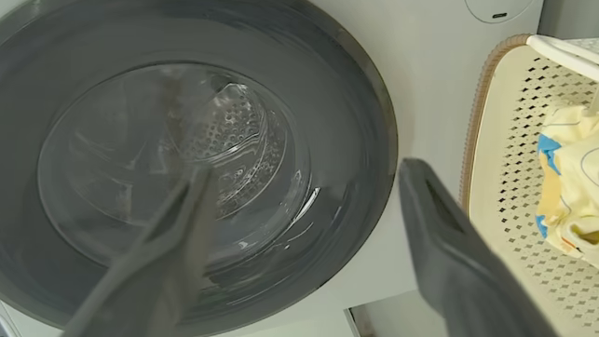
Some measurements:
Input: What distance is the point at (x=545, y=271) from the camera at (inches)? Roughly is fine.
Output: The depth is 20 inches.
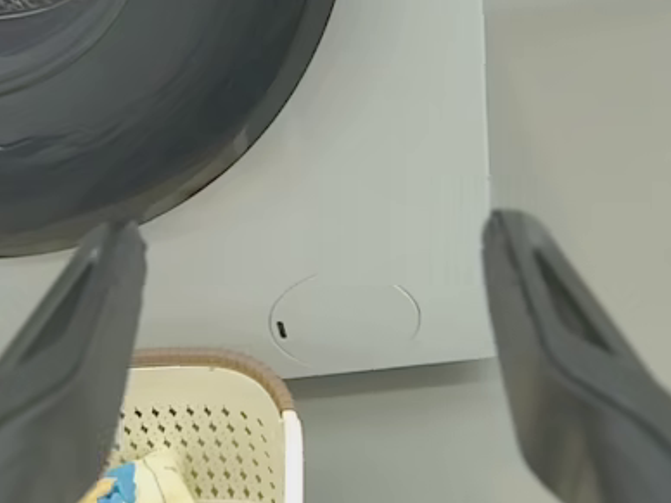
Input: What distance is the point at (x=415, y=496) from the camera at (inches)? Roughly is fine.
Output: The depth is 24 inches.
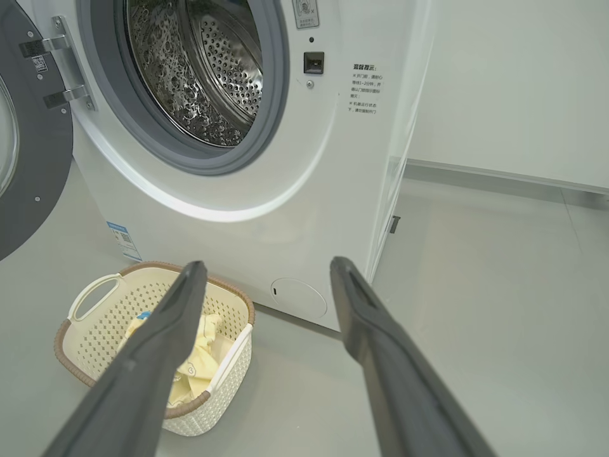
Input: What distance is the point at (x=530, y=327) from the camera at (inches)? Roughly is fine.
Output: The depth is 25 inches.
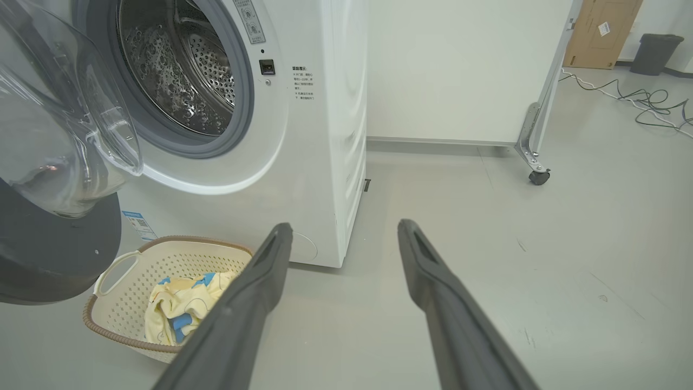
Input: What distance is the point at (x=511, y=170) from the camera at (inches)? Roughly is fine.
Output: The depth is 39 inches.
